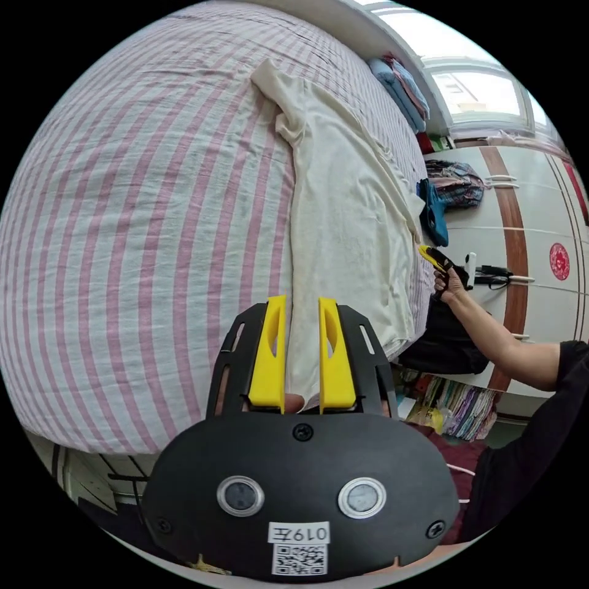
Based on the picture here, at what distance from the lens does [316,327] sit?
32.6cm

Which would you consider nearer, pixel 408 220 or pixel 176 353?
pixel 176 353

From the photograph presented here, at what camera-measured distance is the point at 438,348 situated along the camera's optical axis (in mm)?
1546

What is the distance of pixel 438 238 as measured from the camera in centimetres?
88.5

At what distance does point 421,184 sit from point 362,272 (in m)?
0.99

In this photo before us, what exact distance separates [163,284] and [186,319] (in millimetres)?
54

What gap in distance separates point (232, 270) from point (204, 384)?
17.3cm

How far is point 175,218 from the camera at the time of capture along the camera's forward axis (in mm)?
178

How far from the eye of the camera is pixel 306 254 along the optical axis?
30.1 centimetres

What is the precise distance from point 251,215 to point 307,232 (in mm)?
105

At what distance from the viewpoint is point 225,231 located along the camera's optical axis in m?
0.22

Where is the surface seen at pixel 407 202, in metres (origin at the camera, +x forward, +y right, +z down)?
(0.630, 0.504, -0.445)

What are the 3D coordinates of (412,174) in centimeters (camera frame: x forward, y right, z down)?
(78.0, 73.1, -79.3)

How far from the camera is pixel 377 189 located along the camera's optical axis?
1.490ft

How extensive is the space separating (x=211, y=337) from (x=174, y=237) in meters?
0.14

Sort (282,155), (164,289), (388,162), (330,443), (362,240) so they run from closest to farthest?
(330,443) < (164,289) < (282,155) < (362,240) < (388,162)

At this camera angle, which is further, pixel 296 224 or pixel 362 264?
pixel 362 264

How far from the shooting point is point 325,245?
328 millimetres

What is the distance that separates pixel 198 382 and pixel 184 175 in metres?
0.29

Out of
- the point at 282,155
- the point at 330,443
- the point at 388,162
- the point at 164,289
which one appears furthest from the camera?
the point at 388,162

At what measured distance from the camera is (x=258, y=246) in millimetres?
255

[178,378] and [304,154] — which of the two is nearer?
[178,378]

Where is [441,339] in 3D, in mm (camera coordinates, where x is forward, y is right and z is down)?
(1538, 1643, 458)
